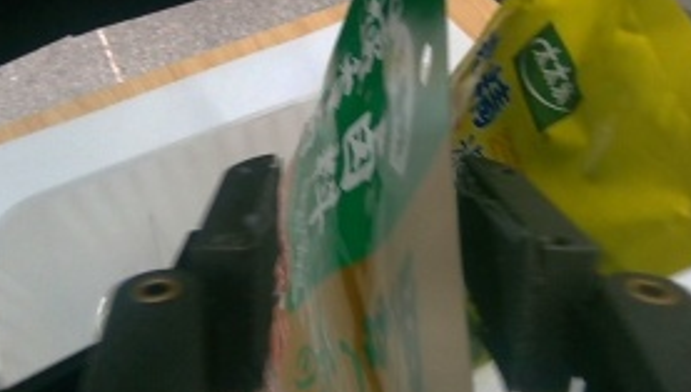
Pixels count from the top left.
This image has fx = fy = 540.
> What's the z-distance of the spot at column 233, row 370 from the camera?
80 mm
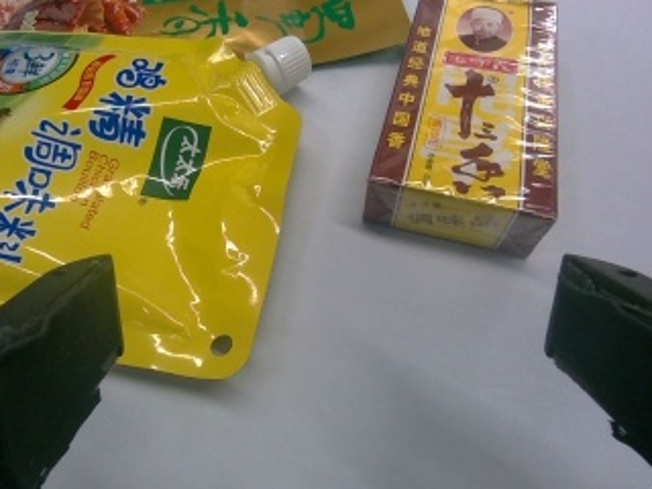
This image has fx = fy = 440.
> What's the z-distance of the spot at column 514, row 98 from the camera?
166 mm
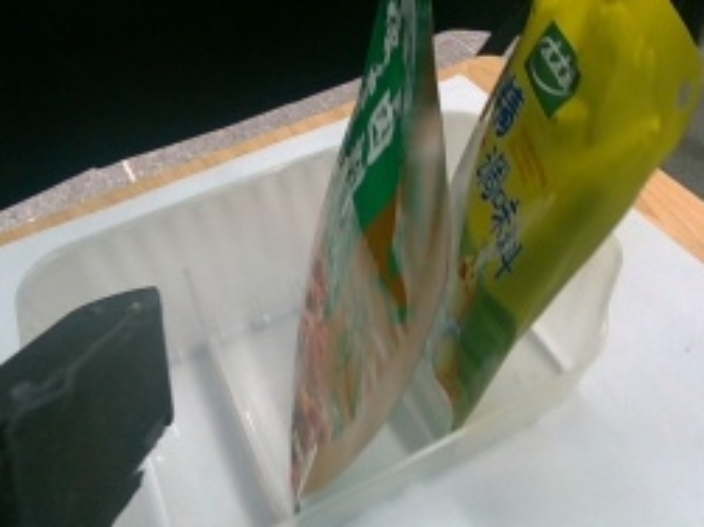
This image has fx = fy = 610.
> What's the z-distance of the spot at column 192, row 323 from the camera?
333 mm
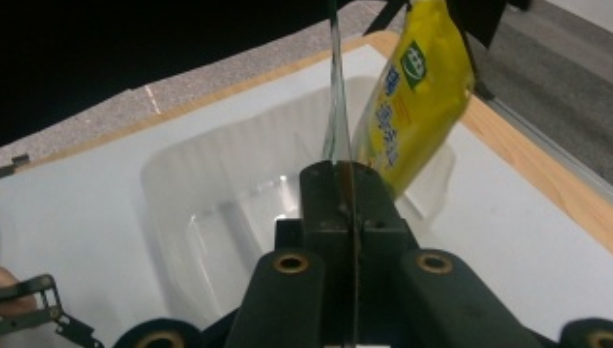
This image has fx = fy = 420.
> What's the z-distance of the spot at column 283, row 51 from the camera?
1658 mm
